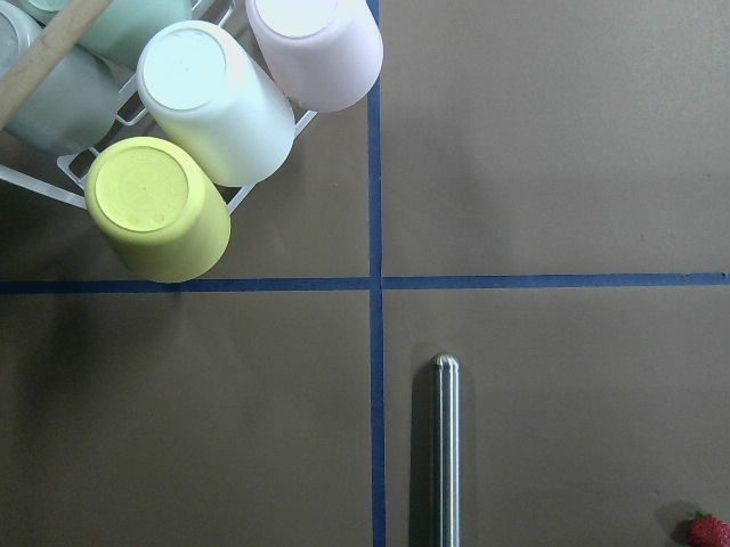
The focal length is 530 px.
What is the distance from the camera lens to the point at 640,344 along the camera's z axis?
39.9 centimetres

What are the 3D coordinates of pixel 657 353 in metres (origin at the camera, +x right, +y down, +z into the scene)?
(0.219, 0.058, 0.398)

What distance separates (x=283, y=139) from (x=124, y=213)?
4.30 inches

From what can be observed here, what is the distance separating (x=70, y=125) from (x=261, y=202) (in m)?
0.139

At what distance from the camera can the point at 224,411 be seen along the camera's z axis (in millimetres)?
405

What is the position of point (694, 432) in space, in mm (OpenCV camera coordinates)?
(244, 116, 393)

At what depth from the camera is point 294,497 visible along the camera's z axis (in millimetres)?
398

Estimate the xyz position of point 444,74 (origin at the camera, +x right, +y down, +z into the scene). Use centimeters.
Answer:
(6.2, -16.0, 42.1)

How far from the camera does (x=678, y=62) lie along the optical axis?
1.363 ft

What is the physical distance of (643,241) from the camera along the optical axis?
0.405 metres

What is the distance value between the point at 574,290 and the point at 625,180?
0.310ft

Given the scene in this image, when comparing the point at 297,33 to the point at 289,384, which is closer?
the point at 297,33

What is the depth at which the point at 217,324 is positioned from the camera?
0.410 meters

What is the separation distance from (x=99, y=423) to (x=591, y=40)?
0.486m

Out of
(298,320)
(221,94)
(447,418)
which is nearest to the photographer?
(221,94)

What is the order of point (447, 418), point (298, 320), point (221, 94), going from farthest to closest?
point (298, 320)
point (447, 418)
point (221, 94)

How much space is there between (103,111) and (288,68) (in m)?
0.132

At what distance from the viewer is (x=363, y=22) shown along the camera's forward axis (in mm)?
288

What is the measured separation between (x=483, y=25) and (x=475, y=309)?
0.226 m

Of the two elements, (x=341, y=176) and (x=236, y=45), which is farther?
(x=341, y=176)

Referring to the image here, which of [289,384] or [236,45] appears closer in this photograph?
[236,45]

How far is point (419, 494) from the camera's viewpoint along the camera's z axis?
15.57 inches

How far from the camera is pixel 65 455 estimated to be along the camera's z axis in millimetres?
405
